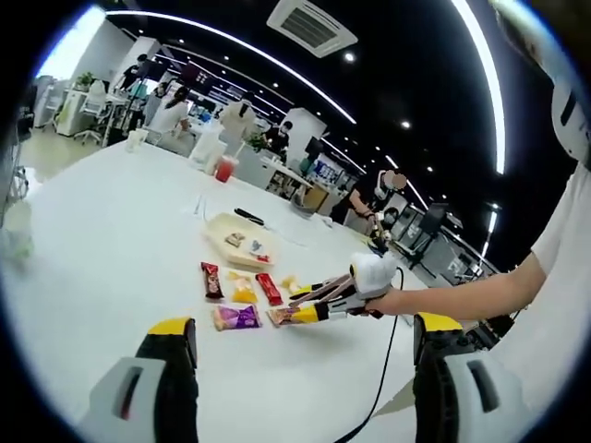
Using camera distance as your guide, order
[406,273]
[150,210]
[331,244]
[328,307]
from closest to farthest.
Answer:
[328,307]
[150,210]
[331,244]
[406,273]

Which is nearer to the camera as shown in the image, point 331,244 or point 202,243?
point 202,243

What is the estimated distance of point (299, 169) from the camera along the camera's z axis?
4.317 metres

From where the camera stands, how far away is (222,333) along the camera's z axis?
9.98 inches

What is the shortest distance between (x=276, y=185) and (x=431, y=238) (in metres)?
3.258

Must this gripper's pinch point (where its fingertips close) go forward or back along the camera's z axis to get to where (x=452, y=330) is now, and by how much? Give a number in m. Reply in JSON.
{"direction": "back", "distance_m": 0.057}

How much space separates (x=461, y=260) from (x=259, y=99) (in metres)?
8.200

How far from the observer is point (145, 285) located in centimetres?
22.8

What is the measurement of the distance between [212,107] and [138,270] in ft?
23.343

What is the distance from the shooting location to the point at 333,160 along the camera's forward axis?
564.2 cm

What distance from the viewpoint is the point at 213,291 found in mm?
304

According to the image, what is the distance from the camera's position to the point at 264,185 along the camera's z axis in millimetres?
3005

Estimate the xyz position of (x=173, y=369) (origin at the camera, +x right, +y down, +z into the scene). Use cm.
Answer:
(-5.1, 5.6, 4.9)

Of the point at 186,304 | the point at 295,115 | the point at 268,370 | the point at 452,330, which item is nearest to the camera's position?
the point at 452,330

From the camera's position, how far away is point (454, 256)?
4.486 m

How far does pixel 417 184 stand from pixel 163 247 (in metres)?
6.299

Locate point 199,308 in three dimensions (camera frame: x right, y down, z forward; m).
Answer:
(-0.167, 0.133, 0.268)

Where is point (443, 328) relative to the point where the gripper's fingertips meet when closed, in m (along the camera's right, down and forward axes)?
(0.079, 0.004, -0.051)

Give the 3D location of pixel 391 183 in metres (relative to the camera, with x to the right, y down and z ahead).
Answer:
(0.785, -0.384, 1.537)

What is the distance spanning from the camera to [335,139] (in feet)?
18.105

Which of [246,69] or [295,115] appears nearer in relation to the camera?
[246,69]

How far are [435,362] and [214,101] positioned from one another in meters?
7.433

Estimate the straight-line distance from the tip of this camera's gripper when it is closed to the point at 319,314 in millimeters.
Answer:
224

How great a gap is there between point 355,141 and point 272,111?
113.87 inches

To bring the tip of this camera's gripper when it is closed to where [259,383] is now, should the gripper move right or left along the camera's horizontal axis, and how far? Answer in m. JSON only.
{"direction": "left", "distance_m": 0.057}

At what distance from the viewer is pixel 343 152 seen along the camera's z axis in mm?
5511
